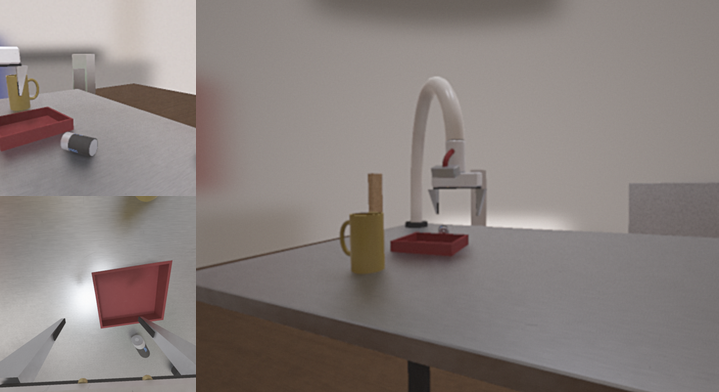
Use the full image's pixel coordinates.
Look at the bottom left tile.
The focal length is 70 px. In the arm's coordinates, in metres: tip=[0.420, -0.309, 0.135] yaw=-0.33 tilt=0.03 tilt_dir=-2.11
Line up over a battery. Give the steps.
Battery: at (140, 346)
Spot straight below the gripper: (99, 298)
Offset right in the picture ~ 0.115 m
Offset up in the picture ~ -0.133 m
Picture right, in the arm's axes = (cos(yaw), sin(yaw)) = (cos(-0.33), sin(-0.33)) = (0.946, -0.324)
Picture up, in the arm's axes = (-sin(yaw), cos(yaw)) = (0.324, 0.946)
Move = offset right * picture right + offset up * picture up = 0.115 * (0.946, -0.324) + (-0.133) * (0.324, 0.946) = (0.066, -0.163) m
New position = tip + move = (0.420, -0.309) + (0.066, -0.163) = (0.486, -0.472) m
Length of the move = sqrt(0.066**2 + (-0.163)**2) = 0.176 m
Lined up already (within 0.02 m)? 0.176 >= 0.02, so no
